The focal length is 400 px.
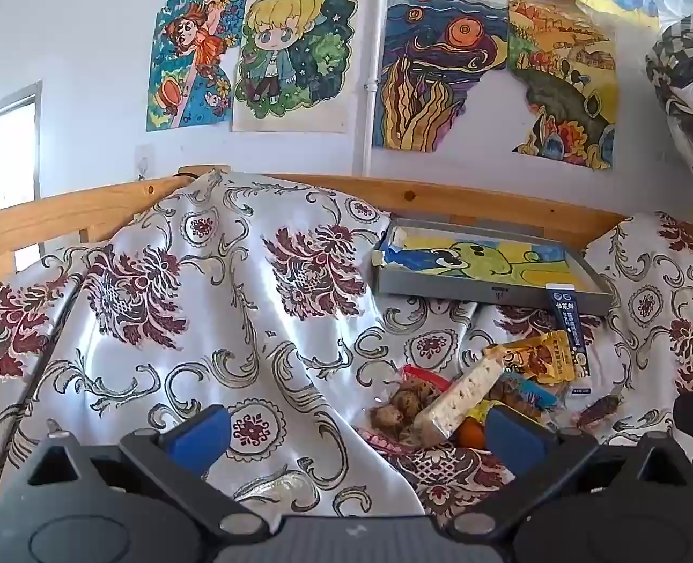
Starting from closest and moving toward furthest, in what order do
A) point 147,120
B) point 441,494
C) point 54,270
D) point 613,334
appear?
point 441,494, point 54,270, point 613,334, point 147,120

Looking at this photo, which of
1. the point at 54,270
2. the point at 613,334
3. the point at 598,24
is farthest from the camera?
the point at 598,24

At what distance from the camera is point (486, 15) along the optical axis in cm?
67.5

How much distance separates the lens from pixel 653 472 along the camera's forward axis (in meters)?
0.064

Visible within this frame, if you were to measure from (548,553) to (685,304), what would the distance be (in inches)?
22.84

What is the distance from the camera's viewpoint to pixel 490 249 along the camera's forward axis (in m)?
0.723

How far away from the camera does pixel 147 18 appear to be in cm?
77.5

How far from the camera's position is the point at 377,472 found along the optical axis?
29.0cm

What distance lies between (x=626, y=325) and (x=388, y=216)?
0.468 meters

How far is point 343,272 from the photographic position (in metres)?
0.556

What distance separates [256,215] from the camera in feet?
1.889

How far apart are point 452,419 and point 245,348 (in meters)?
0.228

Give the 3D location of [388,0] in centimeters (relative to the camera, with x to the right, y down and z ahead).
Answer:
(8.3, -61.3, 69.9)

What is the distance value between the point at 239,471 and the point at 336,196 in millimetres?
495

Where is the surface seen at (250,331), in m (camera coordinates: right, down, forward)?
(-0.103, 0.052, 0.416)

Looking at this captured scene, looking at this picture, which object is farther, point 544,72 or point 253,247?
point 544,72

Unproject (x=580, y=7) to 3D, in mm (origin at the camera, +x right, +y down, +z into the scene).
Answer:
(474, -586, 572)

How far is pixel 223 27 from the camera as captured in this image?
76.5cm

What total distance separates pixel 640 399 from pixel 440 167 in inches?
23.19

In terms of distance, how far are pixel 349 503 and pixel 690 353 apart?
1.496 feet

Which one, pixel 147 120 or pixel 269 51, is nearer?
pixel 269 51

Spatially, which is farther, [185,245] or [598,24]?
[598,24]

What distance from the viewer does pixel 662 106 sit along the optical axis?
540 mm
